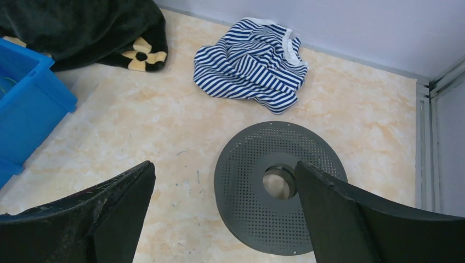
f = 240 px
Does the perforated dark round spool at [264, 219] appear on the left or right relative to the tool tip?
right
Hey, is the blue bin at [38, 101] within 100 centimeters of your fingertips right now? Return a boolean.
true
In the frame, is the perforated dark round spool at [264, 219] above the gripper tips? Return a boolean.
false
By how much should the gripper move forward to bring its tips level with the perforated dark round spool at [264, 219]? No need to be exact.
4 centimeters
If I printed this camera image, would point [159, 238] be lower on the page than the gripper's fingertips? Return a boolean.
true
